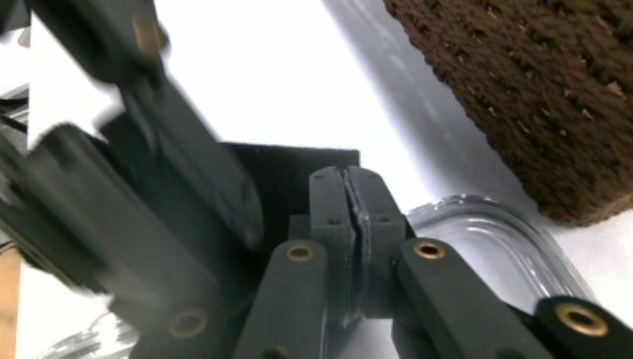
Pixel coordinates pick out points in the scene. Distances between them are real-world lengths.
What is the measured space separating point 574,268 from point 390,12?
14.9cm

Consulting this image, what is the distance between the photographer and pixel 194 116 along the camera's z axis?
0.233 ft

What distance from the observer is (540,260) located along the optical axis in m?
0.125

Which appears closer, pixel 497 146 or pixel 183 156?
pixel 183 156

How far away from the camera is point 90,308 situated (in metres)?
0.133

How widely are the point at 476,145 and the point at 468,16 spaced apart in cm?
5.2

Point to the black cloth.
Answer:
(302, 165)

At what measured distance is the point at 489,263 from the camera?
12.7cm

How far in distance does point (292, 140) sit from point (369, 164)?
3.7 centimetres

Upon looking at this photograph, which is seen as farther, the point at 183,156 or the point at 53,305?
the point at 53,305

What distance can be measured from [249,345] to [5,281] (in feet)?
0.951

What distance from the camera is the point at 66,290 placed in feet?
0.450

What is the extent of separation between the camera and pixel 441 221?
0.135 meters

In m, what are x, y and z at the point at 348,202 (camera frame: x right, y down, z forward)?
(0.007, 0.005, 0.075)

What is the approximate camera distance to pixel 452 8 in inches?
5.63

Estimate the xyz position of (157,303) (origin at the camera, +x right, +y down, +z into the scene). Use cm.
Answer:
(-2.8, 2.2, 6.2)

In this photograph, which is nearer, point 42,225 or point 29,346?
point 42,225

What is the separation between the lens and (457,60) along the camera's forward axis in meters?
0.149
